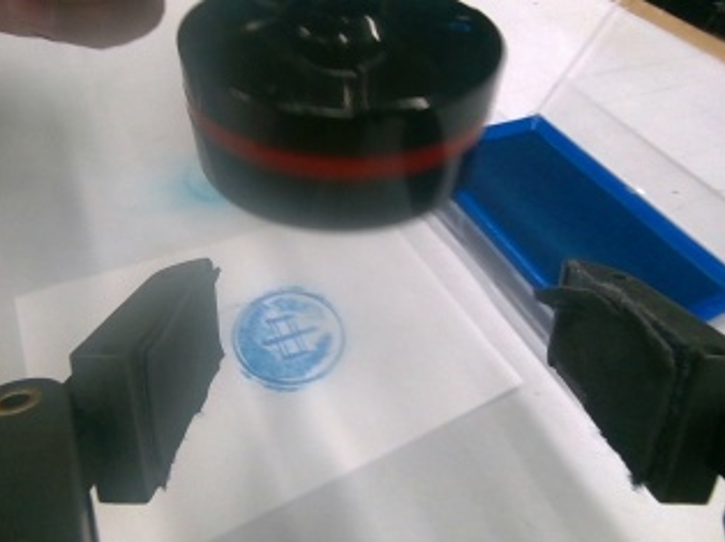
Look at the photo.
The blue imprint has a depth from the camera of 7in.
